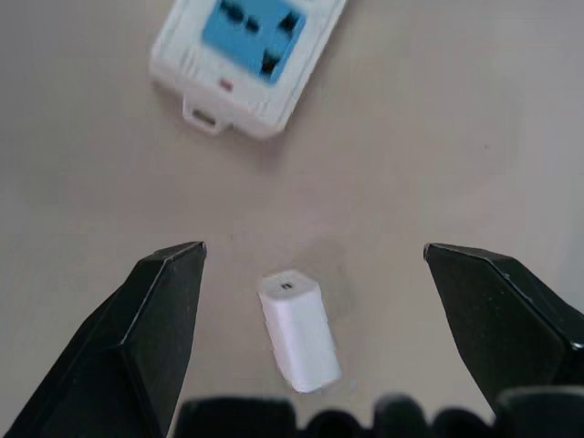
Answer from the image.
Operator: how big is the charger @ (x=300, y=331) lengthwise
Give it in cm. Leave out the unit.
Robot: 6.2
